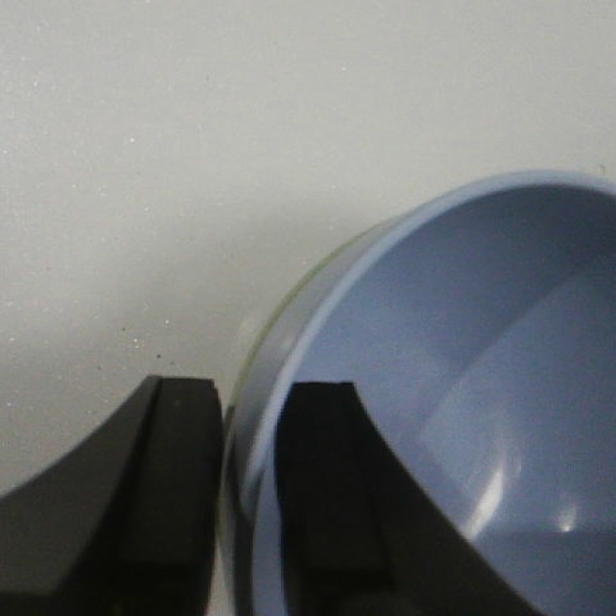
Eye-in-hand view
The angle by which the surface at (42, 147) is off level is 0°.
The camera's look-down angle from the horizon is 81°.
